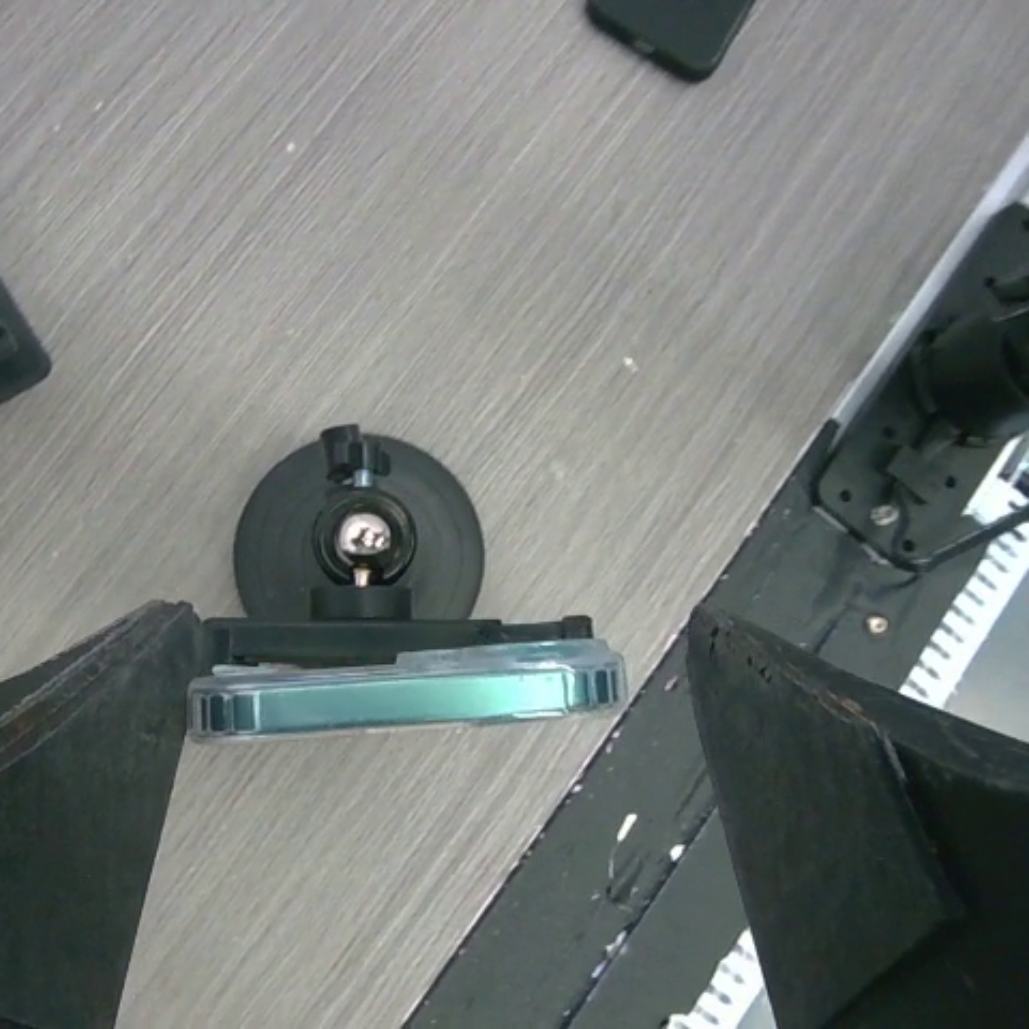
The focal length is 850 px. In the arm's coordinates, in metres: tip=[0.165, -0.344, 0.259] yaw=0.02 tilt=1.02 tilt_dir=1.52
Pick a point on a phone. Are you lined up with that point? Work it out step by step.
Phone: pixel (684, 37)
Going straight down, the gripper lands at: (420, 625)
Error right in the picture ≈ 0.145 m
Error up in the picture ≈ 0.294 m
Picture right, in the arm's axes = (cos(yaw), sin(yaw)) = (cos(0.02), sin(0.02)) = (1.000, 0.020)
Picture up, in the arm's axes = (-sin(yaw), cos(yaw)) = (-0.020, 1.000)
Move = error right * picture right + error up * picture up = 0.145 * (1.000, 0.020) + 0.294 * (-0.020, 1.000) = (0.139, 0.297) m
Goal = tip + move = (0.165, -0.344) + (0.139, 0.297) = (0.304, -0.047) m
Distance to move = sqrt(0.139^2 + 0.297^2) = 0.328 m
Lined up (within 0.02 m)? 0.328 >= 0.02, so no
